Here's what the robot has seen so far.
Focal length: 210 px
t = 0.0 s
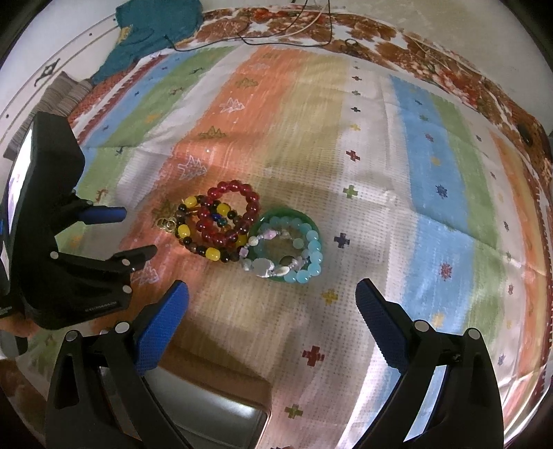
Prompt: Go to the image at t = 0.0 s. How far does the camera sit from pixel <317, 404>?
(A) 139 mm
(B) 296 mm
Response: A

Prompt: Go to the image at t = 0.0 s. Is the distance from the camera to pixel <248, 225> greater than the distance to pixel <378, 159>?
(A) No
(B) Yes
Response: A

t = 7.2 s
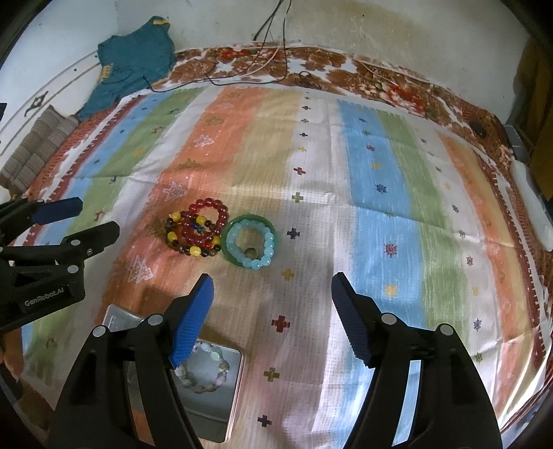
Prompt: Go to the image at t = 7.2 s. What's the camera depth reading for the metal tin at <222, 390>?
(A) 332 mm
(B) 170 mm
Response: B

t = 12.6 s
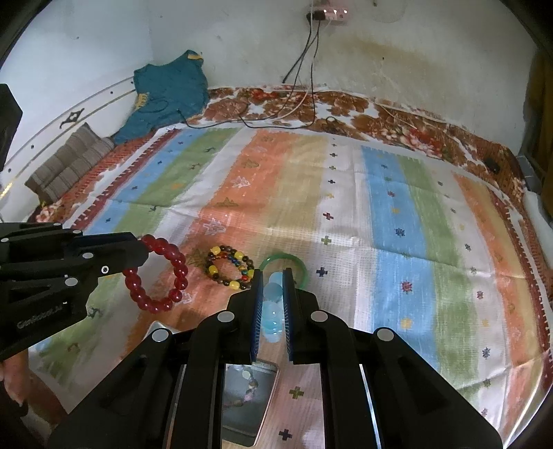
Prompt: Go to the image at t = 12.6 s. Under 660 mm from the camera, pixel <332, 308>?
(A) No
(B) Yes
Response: B

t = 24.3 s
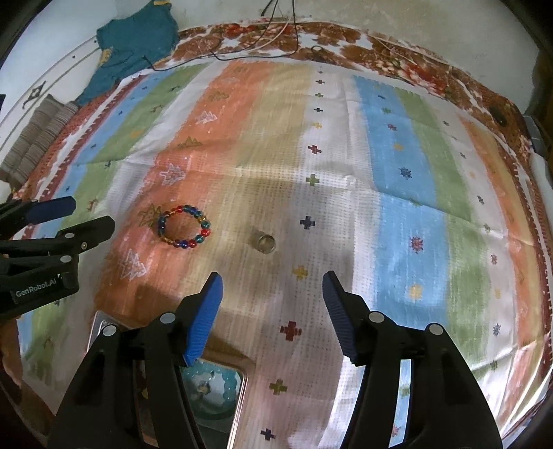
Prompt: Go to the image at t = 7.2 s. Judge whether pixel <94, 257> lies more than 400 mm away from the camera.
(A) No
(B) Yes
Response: A

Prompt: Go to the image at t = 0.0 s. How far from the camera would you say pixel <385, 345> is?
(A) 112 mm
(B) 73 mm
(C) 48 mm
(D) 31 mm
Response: B

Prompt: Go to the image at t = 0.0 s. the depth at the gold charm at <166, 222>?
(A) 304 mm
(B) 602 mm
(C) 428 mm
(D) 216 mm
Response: D

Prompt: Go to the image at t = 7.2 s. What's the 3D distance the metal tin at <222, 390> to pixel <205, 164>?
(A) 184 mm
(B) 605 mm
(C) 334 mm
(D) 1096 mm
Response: C

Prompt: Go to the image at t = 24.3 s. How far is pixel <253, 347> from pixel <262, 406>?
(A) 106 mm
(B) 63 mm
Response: B

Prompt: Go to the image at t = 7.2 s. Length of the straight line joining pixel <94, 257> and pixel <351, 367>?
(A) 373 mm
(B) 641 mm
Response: A

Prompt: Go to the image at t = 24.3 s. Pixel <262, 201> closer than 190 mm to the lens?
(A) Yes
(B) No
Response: B

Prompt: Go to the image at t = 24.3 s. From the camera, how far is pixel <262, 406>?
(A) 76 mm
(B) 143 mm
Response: B

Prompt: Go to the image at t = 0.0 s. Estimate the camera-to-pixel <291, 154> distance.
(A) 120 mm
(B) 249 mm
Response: B

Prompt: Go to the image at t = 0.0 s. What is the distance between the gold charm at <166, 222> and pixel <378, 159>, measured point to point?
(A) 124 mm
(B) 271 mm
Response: B

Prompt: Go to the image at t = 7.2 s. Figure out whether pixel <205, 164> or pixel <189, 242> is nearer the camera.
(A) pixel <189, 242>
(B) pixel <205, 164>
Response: A

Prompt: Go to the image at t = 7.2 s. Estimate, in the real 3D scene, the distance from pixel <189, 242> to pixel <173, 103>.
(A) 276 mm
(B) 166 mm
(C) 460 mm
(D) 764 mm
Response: C

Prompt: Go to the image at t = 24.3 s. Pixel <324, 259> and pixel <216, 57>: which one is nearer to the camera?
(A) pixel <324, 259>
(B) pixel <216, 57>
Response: A

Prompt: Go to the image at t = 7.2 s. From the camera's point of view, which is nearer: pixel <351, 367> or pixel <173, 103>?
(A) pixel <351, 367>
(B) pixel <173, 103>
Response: A

